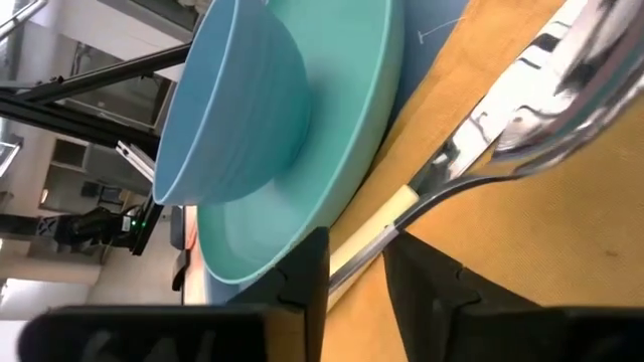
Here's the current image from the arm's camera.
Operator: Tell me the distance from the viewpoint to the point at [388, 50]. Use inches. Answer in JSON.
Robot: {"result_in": 5.3}
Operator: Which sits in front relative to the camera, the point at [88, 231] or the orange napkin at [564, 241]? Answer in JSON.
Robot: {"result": "orange napkin at [564, 241]"}
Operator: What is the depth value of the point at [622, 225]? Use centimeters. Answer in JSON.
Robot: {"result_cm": 7.8}
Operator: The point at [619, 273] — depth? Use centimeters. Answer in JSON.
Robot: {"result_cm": 7.7}
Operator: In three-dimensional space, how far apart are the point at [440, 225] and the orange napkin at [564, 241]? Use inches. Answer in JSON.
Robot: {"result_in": 1.5}
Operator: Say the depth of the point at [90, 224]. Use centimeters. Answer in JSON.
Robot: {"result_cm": 63.4}
